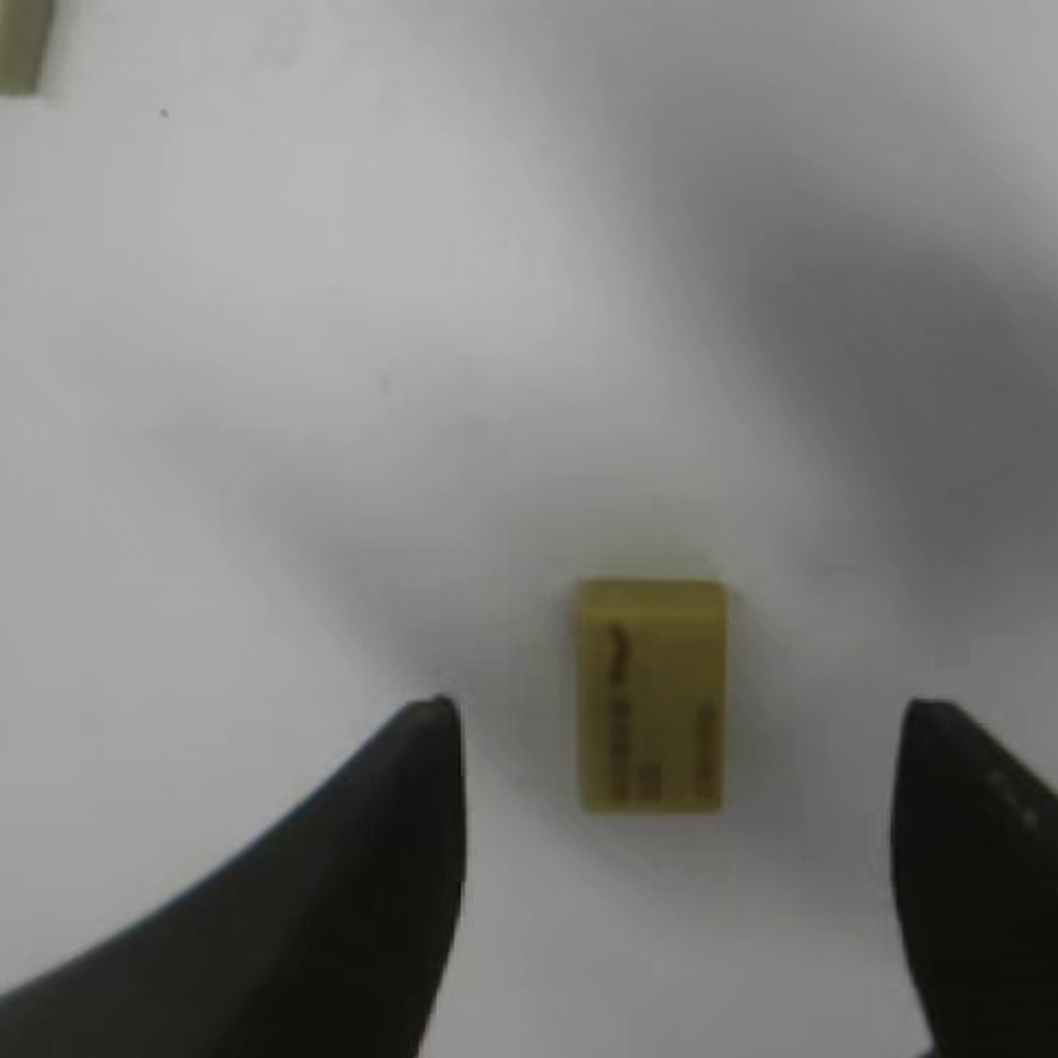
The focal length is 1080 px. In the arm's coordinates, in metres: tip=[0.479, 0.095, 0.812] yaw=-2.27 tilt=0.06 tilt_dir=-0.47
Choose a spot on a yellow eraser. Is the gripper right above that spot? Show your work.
Yellow eraser: at (655, 697)
Spot straight below the gripper: (672, 653)
Error right in the image ≈ -0.003 m
Error up in the image ≈ -0.006 m
Image right, in the arm's axes = (cos(yaw), sin(yaw)) = (cos(-2.27), sin(-2.27)) = (-0.644, -0.765)
Image up, in the arm's axes = (-sin(yaw), cos(yaw)) = (0.765, -0.644)
Move = error right · image right + error up · image up = -0.003 · (-0.644, -0.765) + (-0.006) · (0.765, -0.644) = (-0.003, 0.006) m
New position = tip + move = (0.479, 0.095) + (-0.003, 0.006) = (0.476, 0.101) m
Distance to move = √((-0.003)² + 0.006²) = 0.007 m
Lined up (within 0.02 m)? 0.007 < 0.02, so yes
